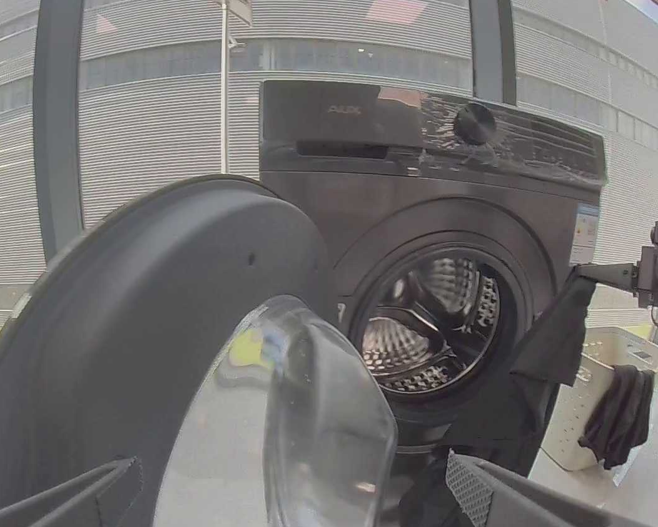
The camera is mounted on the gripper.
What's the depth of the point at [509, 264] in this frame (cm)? 50.4 cm
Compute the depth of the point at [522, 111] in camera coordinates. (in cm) 45.1 cm
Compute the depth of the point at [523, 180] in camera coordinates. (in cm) 46.7 cm
